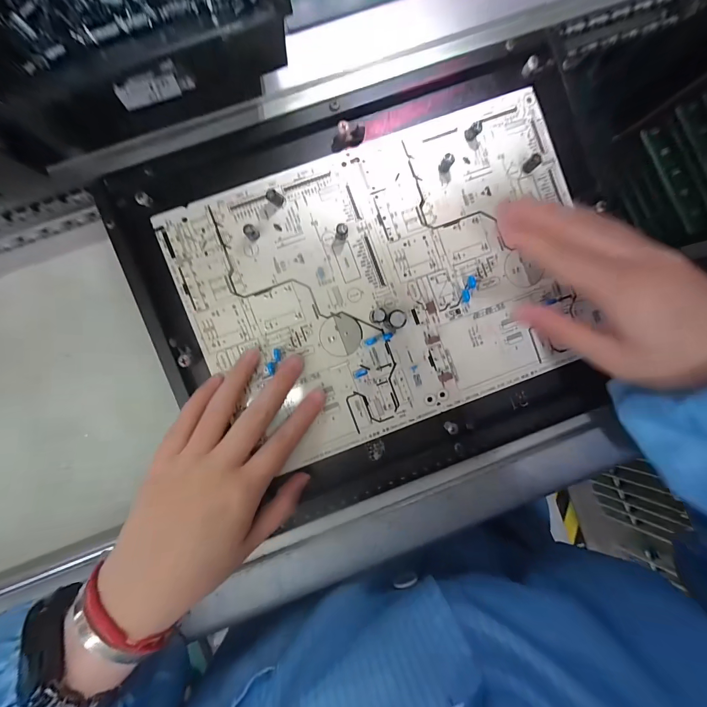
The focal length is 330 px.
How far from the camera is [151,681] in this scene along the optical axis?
0.196 meters

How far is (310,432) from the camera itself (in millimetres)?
236

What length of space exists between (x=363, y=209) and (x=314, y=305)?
0.252 feet

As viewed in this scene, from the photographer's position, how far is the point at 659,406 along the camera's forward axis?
0.169 meters

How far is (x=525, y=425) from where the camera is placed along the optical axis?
0.248 m

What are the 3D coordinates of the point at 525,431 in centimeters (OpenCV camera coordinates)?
(12.9, 5.8, 24.8)

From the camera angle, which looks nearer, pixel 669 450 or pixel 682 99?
pixel 669 450

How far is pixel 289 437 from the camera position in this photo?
0.214 m

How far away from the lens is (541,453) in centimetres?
24.1

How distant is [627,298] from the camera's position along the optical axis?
163mm

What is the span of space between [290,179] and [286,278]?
0.228 feet

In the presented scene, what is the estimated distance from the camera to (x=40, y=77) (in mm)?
179

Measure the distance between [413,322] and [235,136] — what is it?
0.592 feet

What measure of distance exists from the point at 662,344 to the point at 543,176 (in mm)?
149

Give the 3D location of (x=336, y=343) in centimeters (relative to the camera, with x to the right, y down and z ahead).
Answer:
(-1.2, -0.7, 23.6)

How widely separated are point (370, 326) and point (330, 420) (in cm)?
7.3

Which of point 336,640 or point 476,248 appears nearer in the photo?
point 336,640

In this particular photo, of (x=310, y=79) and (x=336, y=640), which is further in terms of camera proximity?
(x=310, y=79)

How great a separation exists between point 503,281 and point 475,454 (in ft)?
0.424

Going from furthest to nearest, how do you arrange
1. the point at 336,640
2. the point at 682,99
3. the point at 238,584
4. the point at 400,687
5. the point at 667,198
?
the point at 667,198 → the point at 682,99 → the point at 238,584 → the point at 336,640 → the point at 400,687

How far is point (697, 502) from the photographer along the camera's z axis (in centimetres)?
18.9

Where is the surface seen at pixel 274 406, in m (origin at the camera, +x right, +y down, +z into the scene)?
(-0.050, 0.034, 0.212)

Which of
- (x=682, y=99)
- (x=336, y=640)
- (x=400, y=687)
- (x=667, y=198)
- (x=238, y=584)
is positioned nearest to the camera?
(x=400, y=687)
